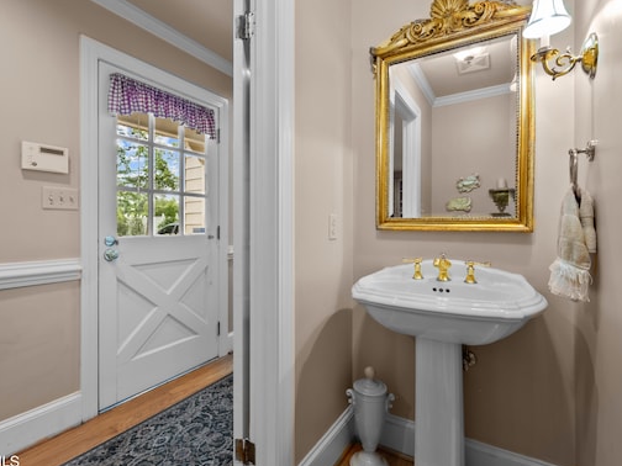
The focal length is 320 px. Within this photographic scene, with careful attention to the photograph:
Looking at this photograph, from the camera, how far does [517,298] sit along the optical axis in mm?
1103

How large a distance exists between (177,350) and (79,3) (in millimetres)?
2285

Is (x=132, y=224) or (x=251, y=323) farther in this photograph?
(x=132, y=224)

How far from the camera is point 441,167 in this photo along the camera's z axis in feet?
5.05

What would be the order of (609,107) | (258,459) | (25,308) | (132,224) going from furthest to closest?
(132,224) → (25,308) → (258,459) → (609,107)

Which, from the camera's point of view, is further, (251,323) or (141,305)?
(141,305)

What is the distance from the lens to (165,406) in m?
2.00

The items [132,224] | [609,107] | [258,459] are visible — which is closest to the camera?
[609,107]

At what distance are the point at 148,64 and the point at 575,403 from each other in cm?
288

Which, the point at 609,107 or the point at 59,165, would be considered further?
the point at 59,165

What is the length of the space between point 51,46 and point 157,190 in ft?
3.16

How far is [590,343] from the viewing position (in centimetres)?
113

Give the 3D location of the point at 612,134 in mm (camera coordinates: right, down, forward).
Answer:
(831, -272, 896)

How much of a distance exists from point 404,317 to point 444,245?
57cm

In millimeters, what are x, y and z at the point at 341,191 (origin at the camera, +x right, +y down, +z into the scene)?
(151, -211, 1617)

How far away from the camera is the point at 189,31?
222cm

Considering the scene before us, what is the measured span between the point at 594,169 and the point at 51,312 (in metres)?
2.47

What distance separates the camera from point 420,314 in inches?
41.4

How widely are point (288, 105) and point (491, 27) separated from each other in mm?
992

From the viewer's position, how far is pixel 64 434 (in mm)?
1726

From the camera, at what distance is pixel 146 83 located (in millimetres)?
2089

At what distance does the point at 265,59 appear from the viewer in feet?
3.59

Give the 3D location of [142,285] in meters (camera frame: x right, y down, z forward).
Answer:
(-1.14, 0.35, 2.14)
